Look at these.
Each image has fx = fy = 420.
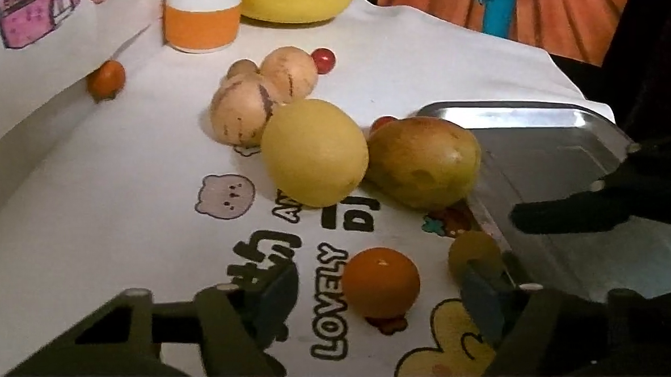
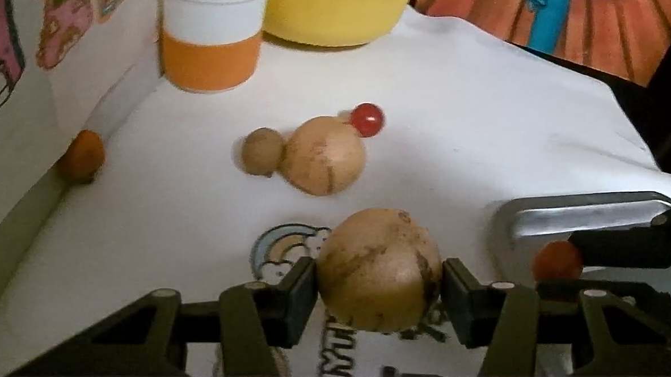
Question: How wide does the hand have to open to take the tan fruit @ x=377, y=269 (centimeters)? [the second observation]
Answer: For the tan fruit @ x=377, y=269, the width is 4.3 centimeters.

